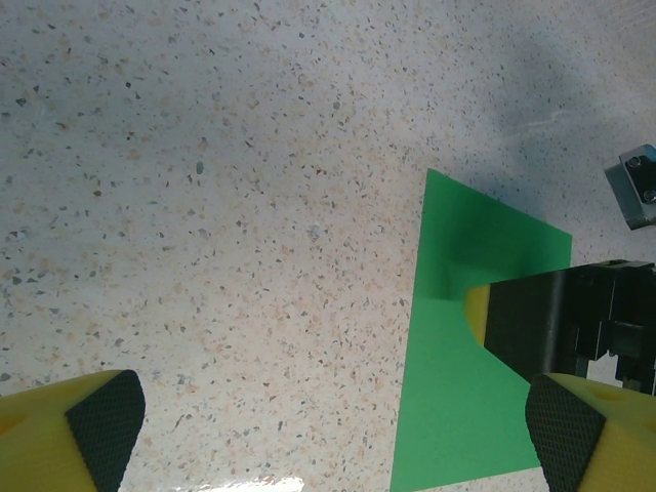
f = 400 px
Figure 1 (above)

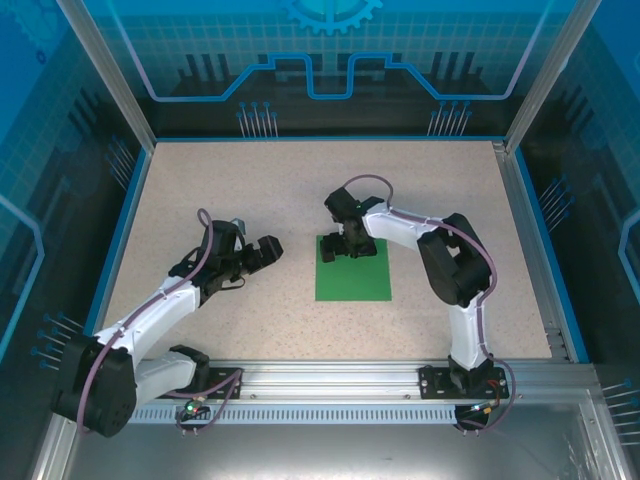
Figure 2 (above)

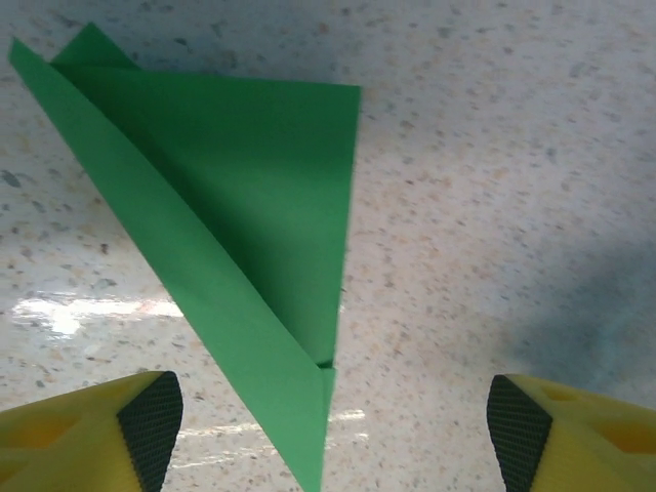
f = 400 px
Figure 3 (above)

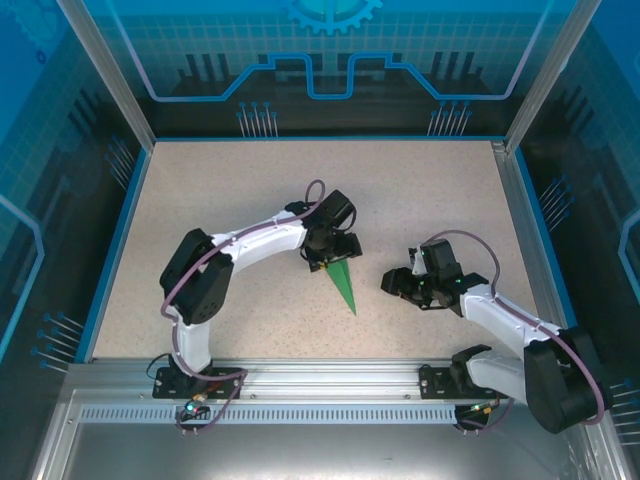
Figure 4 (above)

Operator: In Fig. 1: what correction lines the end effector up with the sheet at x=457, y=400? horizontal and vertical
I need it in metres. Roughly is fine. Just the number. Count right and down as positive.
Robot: [+0.08, +0.14]
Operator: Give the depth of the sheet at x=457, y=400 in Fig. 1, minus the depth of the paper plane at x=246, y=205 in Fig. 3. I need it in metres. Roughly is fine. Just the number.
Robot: 0.13
